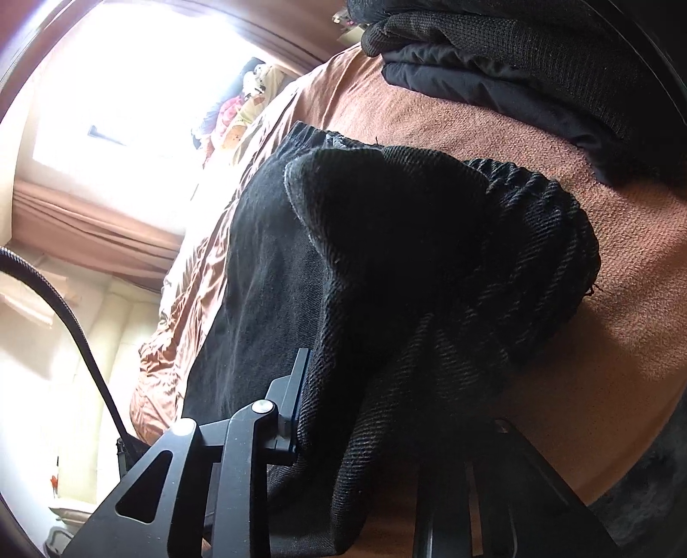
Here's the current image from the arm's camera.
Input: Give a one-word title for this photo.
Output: Laundry
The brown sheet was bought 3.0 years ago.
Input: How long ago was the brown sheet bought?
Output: The brown sheet was bought 3.0 years ago.
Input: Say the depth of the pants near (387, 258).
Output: 79 millimetres
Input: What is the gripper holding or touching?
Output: a black garment
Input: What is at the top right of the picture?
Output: It is a stack of folded dark clothes.
